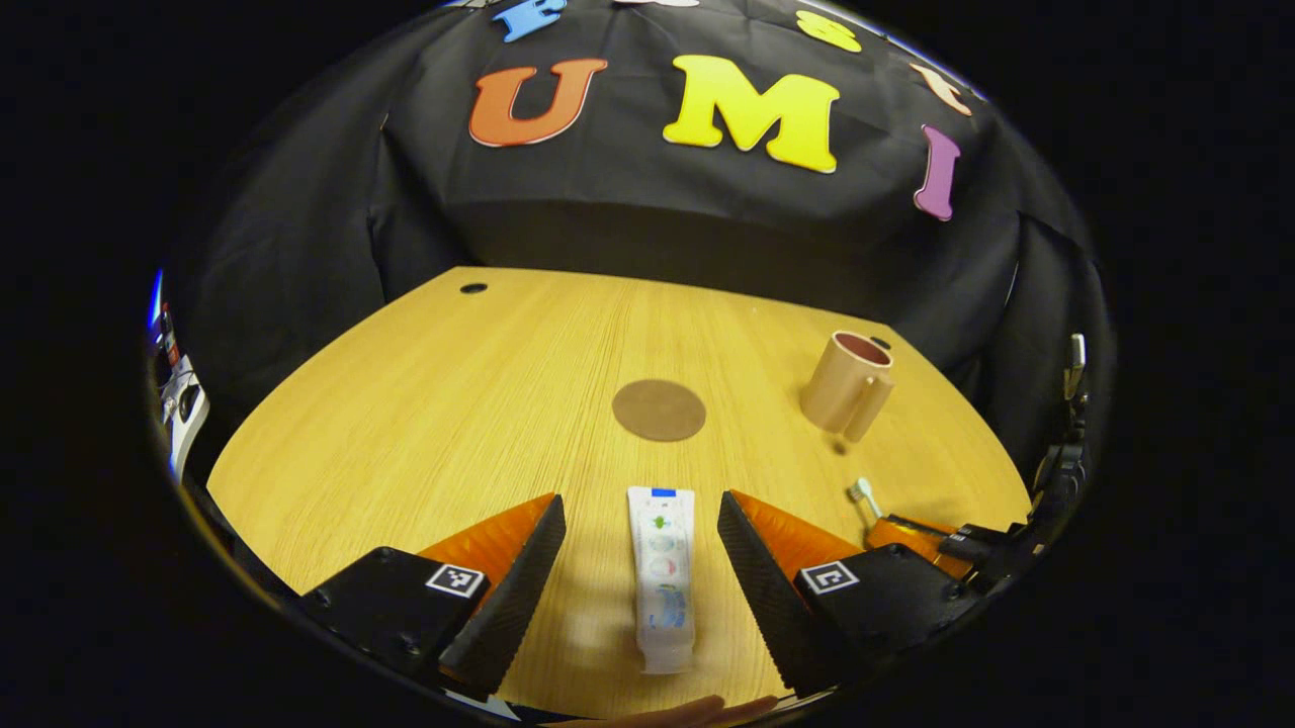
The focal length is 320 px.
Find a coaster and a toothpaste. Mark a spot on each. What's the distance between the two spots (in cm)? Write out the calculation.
Coaster: at (659, 407), depth ≈ 31.8 cm
Toothpaste: at (659, 504), depth ≈ 21.0 cm
Gap in the image plane ≈ 6.5 cm
Depth gap = 31.8 - 21.0 = 10.8 cm
Total distance = √(gap in the image plane² + depth gap²) = √(6.5² + 10.8²) = 12.6 cm
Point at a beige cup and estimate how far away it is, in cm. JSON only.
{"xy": [847, 390], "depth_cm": 28.6}
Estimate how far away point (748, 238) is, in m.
0.559
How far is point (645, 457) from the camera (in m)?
0.263
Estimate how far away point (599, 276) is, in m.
0.624
